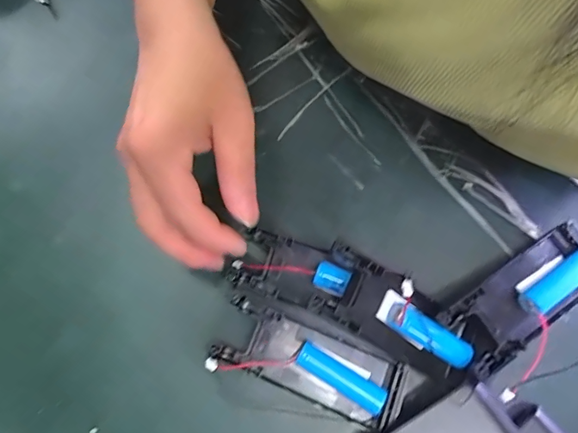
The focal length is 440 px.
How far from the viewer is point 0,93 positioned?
29.1cm

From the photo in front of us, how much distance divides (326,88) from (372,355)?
173 millimetres

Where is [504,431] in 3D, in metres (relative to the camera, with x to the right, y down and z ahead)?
(0.106, 0.104, 0.238)

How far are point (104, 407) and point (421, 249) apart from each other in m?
0.205

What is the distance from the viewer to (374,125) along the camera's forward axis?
0.969ft

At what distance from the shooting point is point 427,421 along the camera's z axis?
0.238 m

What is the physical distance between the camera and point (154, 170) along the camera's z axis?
0.189 meters

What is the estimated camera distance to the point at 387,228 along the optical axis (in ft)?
0.909

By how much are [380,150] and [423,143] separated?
0.093 feet

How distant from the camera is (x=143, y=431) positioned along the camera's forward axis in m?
0.254

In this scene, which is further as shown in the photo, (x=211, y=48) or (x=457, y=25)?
(x=211, y=48)

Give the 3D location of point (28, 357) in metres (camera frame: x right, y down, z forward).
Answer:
(-0.153, 0.081, 0.255)

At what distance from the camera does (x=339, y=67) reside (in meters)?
0.305

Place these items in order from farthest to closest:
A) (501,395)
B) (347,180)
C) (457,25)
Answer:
(347,180), (501,395), (457,25)

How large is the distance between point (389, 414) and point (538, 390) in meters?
0.082

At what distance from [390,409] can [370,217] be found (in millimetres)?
106

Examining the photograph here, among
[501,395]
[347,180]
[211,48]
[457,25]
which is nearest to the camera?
[457,25]

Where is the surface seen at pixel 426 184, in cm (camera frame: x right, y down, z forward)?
(8.7, -2.2, 28.5)

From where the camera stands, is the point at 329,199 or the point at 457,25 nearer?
the point at 457,25

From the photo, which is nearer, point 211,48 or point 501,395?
point 211,48

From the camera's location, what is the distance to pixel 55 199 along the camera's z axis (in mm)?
277

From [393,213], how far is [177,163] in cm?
14.6

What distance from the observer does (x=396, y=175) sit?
286mm
